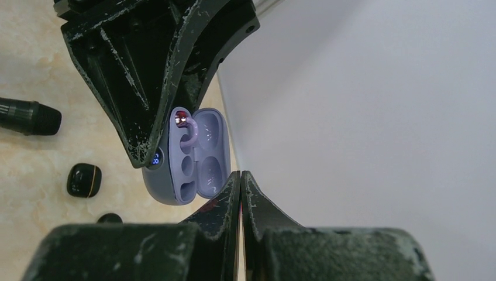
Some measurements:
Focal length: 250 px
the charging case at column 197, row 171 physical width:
1.9 inches
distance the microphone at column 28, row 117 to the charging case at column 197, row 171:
12.2 inches
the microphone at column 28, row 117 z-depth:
13.1 inches
